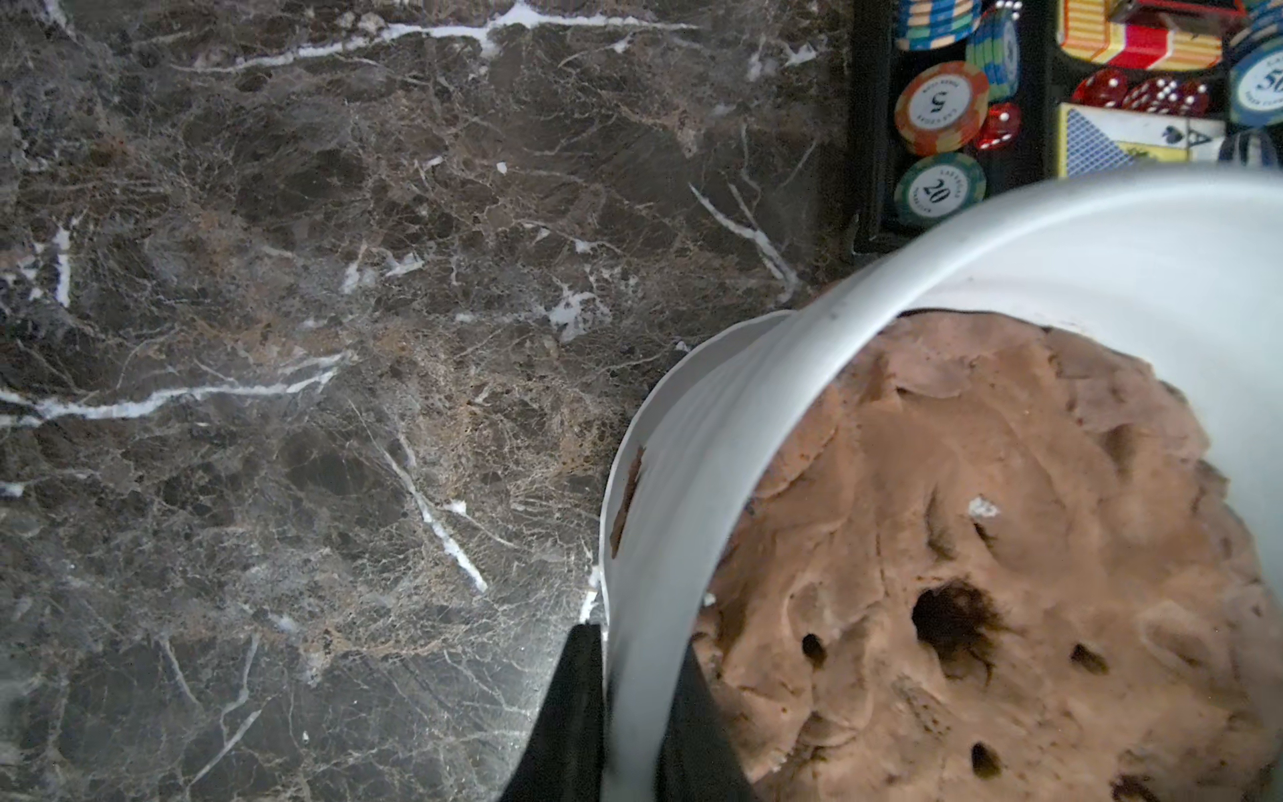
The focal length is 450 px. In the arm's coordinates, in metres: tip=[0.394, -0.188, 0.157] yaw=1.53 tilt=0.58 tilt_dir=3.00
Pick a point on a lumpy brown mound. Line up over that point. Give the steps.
Lumpy brown mound: at (991, 619)
Spot straight below the gripper: (631, 642)
Offset right in the picture ≈ 0.093 m
Offset up in the picture ≈ -0.003 m
Picture right, in the arm's axes = (cos(yaw), sin(yaw)) = (cos(1.53), sin(1.53)) = (0.041, 0.999)
Picture up, in the arm's axes = (-sin(yaw), cos(yaw)) = (-0.999, 0.041)
Move = offset right × picture right + offset up × picture up = 0.093 × (0.041, 0.999) + (-0.003) × (-0.999, 0.041) = (0.007, 0.093) m
Goal = tip + move = (0.394, -0.188) + (0.007, 0.093) = (0.401, -0.095) m
Distance to move = √(0.007² + 0.093²) = 0.093 m
Already lined up (within 0.02 m)? 0.093 ≥ 0.02, so no
